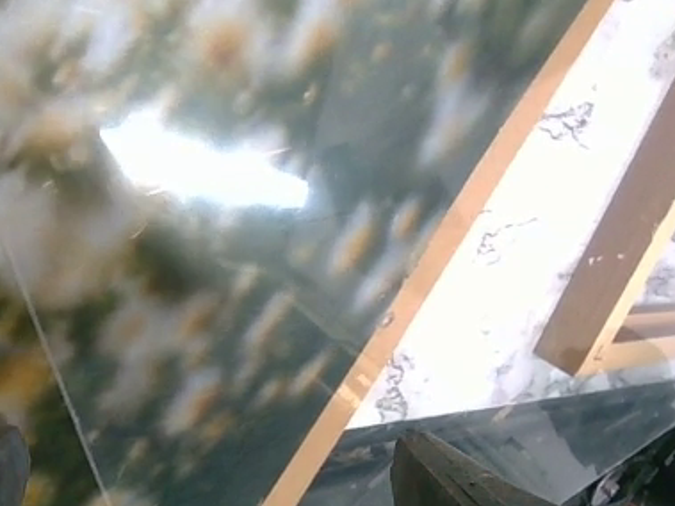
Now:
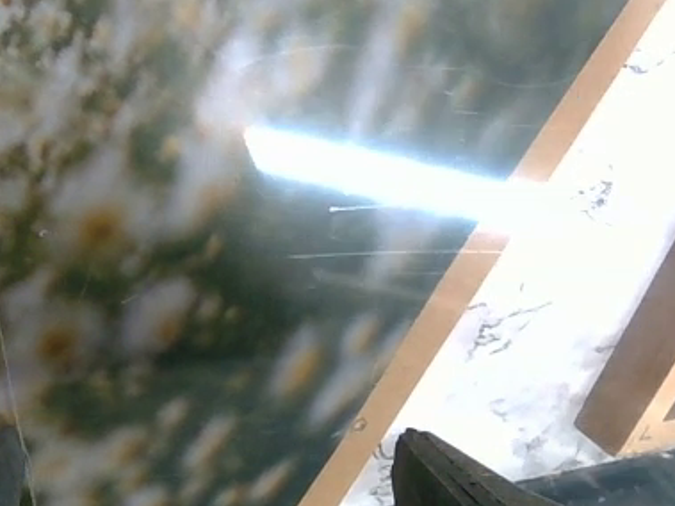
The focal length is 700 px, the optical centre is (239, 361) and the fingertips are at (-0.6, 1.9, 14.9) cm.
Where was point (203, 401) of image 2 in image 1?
[270, 272]
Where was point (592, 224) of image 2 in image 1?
[574, 144]
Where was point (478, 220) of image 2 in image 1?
[503, 120]
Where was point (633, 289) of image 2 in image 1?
[591, 217]
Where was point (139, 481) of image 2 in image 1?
[200, 360]
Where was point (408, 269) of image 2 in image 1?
[450, 155]
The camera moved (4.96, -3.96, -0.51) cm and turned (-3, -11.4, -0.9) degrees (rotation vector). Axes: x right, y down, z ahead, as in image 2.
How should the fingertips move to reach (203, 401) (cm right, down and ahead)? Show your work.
In image 1: (270, 272)
Lens distortion: small
Without the rotation = (270, 272) rotated by (3, 11.4, 0.9) degrees = (415, 233)
Disparity in x = 415 - 203 = 212 px
Pixels from centre = 415 - 239 = 176 px
Depth = (focal length * move right - pixels from centre * move ahead) / disparity = (700 * 4.96 - 176 * (-0.51)) / 212 = (3472 - (-89.76)) / 212 = 3561.76 / 212 = 16.8 cm
Right of the camera = (x - centre x) * depth / focal length = (203 - 239) * 16.8 / 700 = -0.9 cm
Down from the camera = (y - centre y) * depth / focal length = (401 - 361) * 16.8 / 700 = 1.0 cm
Offset = (right, down, depth) - fingertips = (-0.9, 1.0, 16.8) - (-0.6, 1.9, 14.9) = (-0.3, -0.9, 1.9) cm
Would closing now pinch that exact spot? no
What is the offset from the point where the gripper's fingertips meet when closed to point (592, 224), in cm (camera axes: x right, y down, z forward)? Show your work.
In image 1: (574, 144)
Lens distortion: small
Without the rotation = (574, 144) rotated by (3, 11.4, 0.9) degrees = (780, 79)
Disparity in x = 780 - 592 = 188 px
Pixels from centre = 780 - 239 = 541 px
Depth = (focal length * move right - pixels from centre * move ahead) / disparity = (700 * 4.96 - 541 * (-0.51)) / 188 = (3472 - (-275.91)) / 188 = 3747.91 / 188 = 19.9 cm
Right of the camera = (x - centre x) * depth / focal length = (592 - 239) * 19.9 / 700 = 10.0 cm
Down from the camera = (y - centre y) * depth / focal length = (224 - 361) * 19.9 / 700 = -3.9 cm
Offset = (right, down, depth) - fingertips = (10.0, -3.9, 19.9) - (-0.6, 1.9, 14.9) = (10.6, -5.8, 5.0) cm
Would closing now pinch that exact spot? no
